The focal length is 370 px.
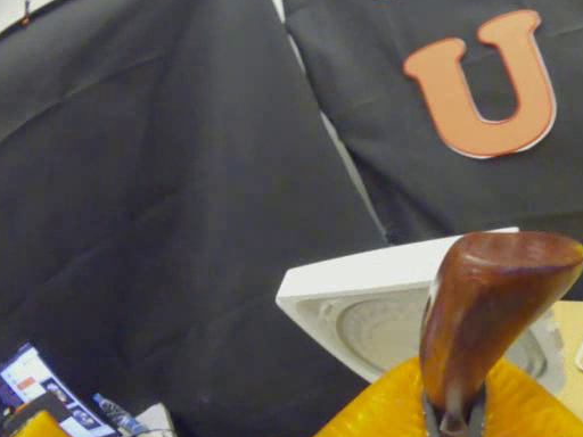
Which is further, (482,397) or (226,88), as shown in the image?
(226,88)

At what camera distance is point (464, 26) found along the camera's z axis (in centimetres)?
58.2

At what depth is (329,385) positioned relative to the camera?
1187 millimetres

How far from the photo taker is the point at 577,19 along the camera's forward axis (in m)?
0.402

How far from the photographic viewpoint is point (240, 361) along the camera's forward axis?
1.082 meters

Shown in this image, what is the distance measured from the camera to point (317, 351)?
1197 millimetres

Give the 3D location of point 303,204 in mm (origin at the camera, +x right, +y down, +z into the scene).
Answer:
(31, -41, 963)

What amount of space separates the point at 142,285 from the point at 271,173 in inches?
20.65

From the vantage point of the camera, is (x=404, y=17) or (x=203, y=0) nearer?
(x=404, y=17)

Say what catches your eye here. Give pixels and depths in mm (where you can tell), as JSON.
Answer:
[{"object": "lid", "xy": [377, 306]}, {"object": "brown wooden spoon", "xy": [493, 298], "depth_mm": 67}]

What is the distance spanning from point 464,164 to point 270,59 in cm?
56.0

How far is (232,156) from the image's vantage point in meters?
1.019

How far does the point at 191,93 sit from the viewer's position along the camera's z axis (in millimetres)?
1013

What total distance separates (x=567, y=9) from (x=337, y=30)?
516 mm

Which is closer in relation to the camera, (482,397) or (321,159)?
(482,397)

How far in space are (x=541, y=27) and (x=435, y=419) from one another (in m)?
0.715

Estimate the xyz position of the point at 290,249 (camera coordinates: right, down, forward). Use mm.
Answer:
(-4, 99, 1050)

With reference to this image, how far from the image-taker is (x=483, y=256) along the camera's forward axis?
69mm
